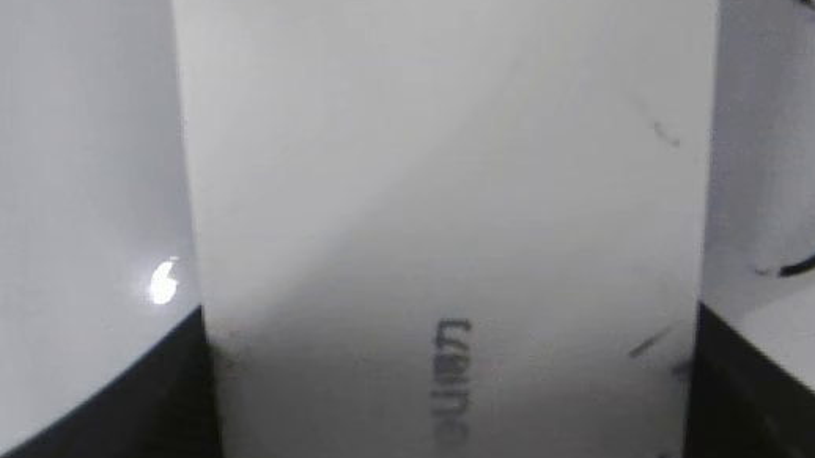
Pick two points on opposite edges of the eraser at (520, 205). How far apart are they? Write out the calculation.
Physical size ≈ 6.2 cm
Edges: (192, 205), (705, 205)
Size in pixels = 705 - 192 = 513 px
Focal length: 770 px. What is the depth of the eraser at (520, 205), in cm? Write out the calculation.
Depth = focal length × physical size / size in pixels = 770 × 6.2 / 513 = 9.3 cm
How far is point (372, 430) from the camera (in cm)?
10.0
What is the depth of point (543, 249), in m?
0.093
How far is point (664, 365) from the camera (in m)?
0.097
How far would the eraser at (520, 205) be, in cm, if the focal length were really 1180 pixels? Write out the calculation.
Depth = focal length × physical size / size in pixels = 1180 × 6.2 / 513 = 14.3 cm
